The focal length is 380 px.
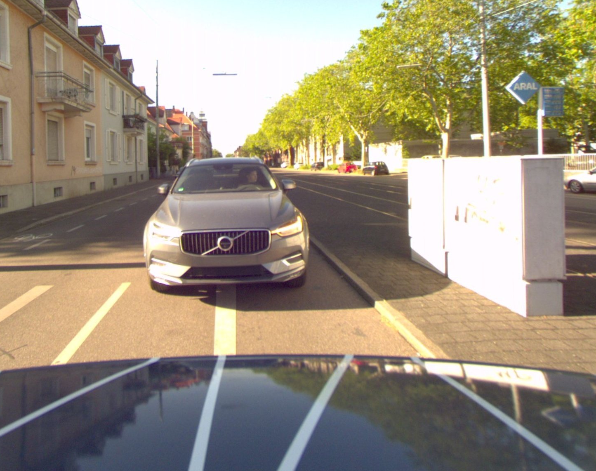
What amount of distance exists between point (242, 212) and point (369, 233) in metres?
4.45

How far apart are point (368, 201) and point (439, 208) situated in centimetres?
965

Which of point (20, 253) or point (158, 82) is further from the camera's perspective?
point (158, 82)

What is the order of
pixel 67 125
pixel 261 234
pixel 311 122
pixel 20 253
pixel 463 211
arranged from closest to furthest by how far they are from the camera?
pixel 261 234
pixel 463 211
pixel 20 253
pixel 67 125
pixel 311 122

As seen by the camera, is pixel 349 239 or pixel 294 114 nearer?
pixel 349 239

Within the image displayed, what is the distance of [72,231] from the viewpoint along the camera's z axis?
919cm

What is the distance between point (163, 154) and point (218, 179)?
34489mm

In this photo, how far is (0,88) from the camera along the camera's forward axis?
9.79 m

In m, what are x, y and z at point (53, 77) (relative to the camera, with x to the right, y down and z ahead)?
(-9.17, -5.77, 11.83)

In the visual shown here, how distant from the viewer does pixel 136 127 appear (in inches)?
954

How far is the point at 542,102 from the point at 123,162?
27.6 metres

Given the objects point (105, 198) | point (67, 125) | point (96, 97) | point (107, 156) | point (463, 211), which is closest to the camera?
point (463, 211)

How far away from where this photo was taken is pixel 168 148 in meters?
35.8

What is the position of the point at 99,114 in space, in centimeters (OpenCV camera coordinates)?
(-1135, -675, 1890)

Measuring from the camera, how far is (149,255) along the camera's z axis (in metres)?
3.91

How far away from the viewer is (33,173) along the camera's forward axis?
12.0 m

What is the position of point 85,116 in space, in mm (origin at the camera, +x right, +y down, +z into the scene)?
(-10877, -5918, 16763)

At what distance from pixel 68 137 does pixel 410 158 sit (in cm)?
3734

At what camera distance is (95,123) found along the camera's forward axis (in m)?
18.2

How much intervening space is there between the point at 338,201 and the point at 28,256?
35.3 feet

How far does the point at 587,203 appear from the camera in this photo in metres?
15.4

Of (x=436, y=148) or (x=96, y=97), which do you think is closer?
(x=96, y=97)

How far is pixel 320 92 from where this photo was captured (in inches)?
1721
